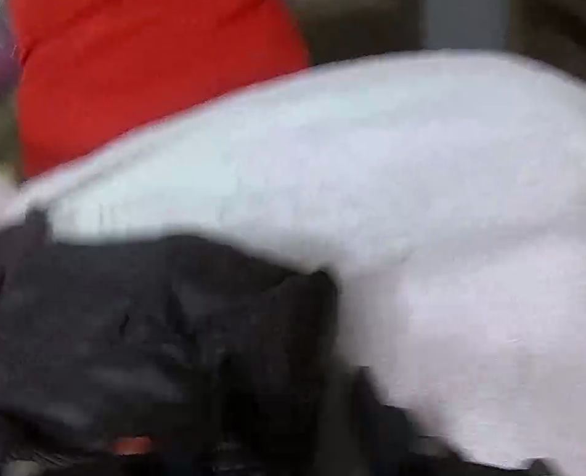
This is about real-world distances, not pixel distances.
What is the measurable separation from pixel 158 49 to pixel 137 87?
0.161 feet

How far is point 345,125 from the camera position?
25.0 cm

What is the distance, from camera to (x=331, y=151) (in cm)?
23.3

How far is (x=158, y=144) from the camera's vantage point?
0.296m

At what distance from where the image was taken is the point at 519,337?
0.403 feet

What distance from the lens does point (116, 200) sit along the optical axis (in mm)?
263

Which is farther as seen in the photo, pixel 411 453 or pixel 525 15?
pixel 525 15

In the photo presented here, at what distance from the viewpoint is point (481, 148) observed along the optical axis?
20.1 centimetres

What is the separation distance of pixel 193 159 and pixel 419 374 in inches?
8.41

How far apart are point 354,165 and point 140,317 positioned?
142 millimetres

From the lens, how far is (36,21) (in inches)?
15.52

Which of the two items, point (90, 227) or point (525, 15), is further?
point (525, 15)

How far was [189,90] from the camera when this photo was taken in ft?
1.226

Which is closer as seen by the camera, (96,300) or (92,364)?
(92,364)

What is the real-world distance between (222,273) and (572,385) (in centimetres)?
14.7

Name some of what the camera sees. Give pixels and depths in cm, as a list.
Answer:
- bedcover [486, 241]: 15.5 cm
- jacket [98, 334]: 15.2 cm

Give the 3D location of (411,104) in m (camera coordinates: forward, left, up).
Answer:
(0.251, -0.085, 0.097)

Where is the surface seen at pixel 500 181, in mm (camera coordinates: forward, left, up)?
(179, -110, 32)
